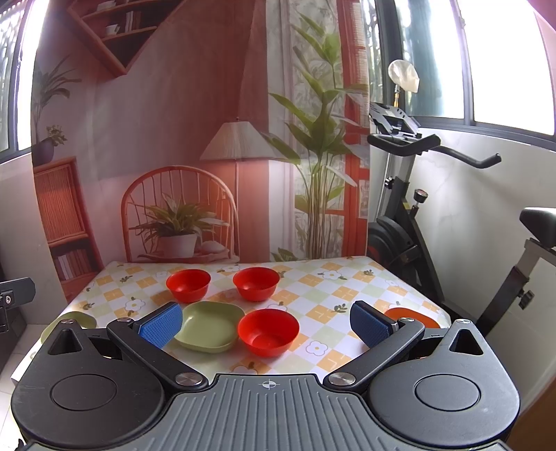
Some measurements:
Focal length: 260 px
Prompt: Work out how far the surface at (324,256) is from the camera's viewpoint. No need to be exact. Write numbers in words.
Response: one hundred centimetres

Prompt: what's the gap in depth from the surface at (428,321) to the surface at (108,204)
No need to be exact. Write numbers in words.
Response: twenty-five centimetres

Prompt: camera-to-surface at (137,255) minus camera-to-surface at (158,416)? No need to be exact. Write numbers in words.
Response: eighty-five centimetres

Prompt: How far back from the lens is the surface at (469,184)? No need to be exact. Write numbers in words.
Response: eighty-one centimetres

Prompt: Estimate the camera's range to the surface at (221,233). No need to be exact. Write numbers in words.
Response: ninety-two centimetres

